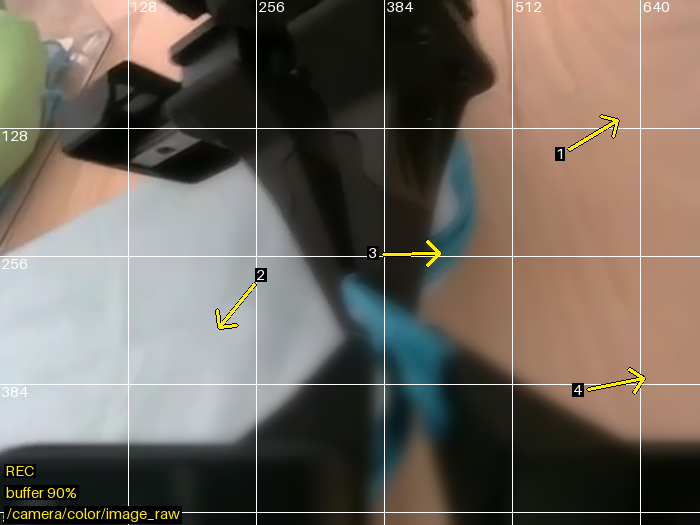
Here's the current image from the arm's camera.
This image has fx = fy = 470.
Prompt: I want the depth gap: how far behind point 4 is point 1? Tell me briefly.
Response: The extra depth of point 1 over point 4 is 39 millimetres.

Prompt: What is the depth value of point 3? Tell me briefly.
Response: Measured from the camera, point 3 is 155 millimetres away.

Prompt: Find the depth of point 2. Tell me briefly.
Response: Point 2 sits 192 millimetres from the camera.

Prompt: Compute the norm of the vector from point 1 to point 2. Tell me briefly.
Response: The distance separating point 1 and point 2 is roughly 168 millimetres.

